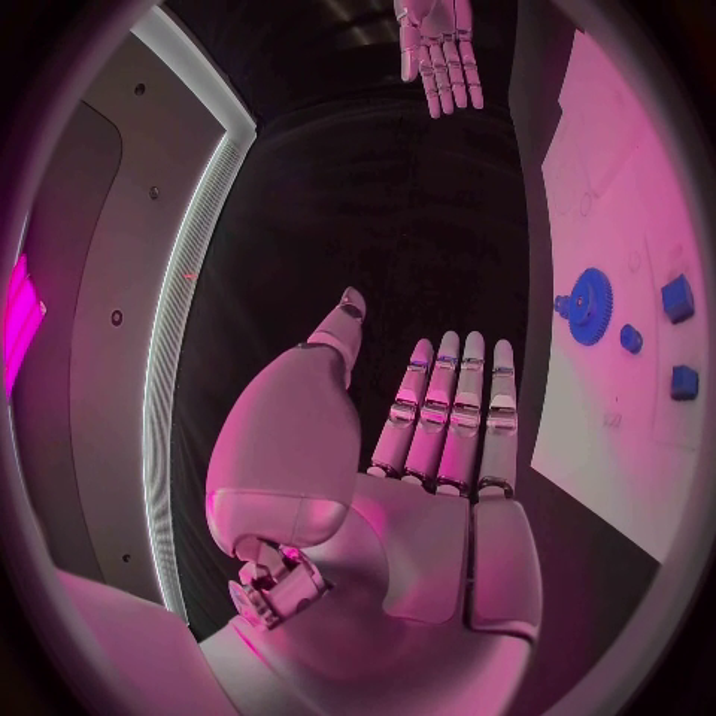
- the spot at pixel (227, 284) observed depth (centimeters): 92.9
- camera depth of the spot at pixel (387, 217) (centimeters): 65.1
- the spot at pixel (217, 430) / the spot at pixel (472, 302) distance (centimeters): 118.2
- distance camera to the spot at pixel (373, 331) (centimeters): 62.5
- the spot at pixel (217, 430) minus the spot at pixel (472, 302) depth (centimeters): 32.2
- further back: the spot at pixel (333, 208) or the spot at pixel (503, 224): spot at pixel (333, 208)
